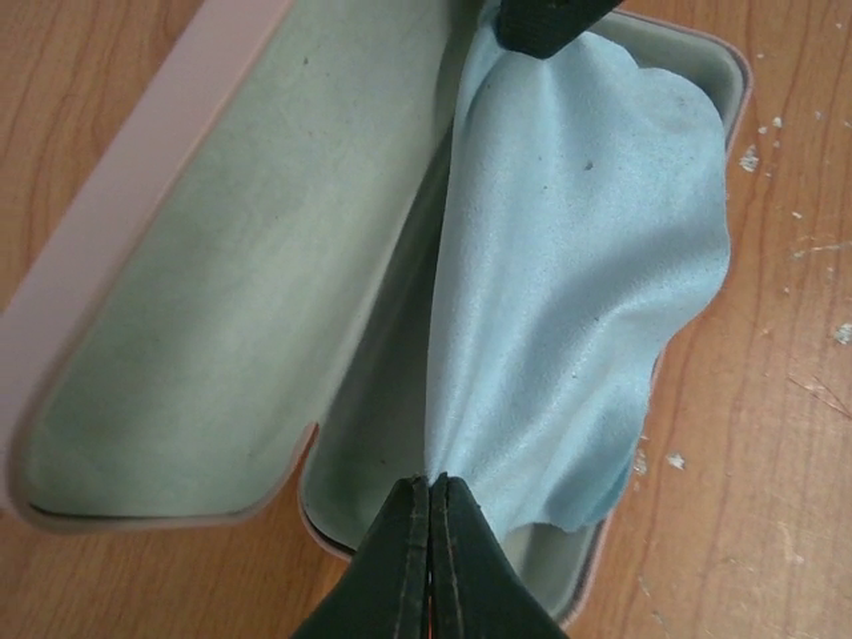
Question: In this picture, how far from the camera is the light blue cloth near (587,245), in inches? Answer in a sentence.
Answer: The camera sees the light blue cloth near (587,245) at a depth of 5 inches.

